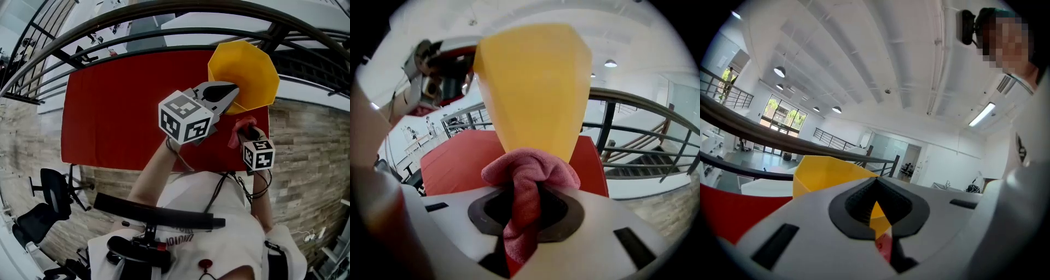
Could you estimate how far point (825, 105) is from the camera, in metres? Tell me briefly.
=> Maybe 5.30 m.
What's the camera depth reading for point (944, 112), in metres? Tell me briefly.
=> That's 2.89 m.
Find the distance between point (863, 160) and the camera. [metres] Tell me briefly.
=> It's about 0.92 m away.
